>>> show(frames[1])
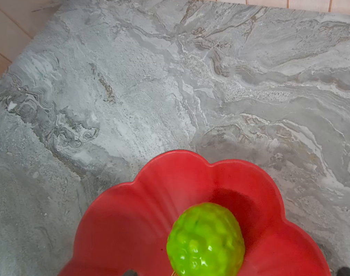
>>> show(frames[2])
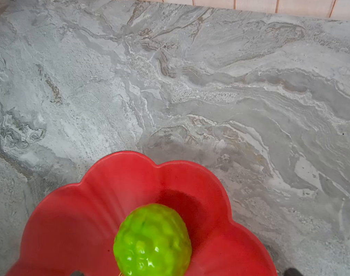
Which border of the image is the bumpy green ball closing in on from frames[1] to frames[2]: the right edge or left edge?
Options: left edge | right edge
left edge
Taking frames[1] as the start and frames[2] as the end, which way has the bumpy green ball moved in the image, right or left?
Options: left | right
left
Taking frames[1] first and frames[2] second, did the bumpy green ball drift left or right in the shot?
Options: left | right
left
